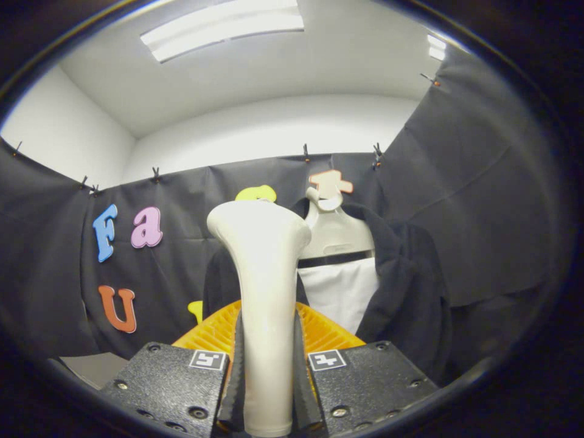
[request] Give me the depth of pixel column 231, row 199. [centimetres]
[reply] 81.6 cm
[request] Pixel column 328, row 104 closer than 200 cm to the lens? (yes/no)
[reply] Yes
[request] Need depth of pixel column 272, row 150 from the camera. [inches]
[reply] 40.3 in
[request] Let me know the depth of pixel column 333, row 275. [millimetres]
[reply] 267 mm
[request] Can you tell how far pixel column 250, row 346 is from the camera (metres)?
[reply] 0.086 m
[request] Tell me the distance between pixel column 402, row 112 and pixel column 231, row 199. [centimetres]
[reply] 161.0 cm
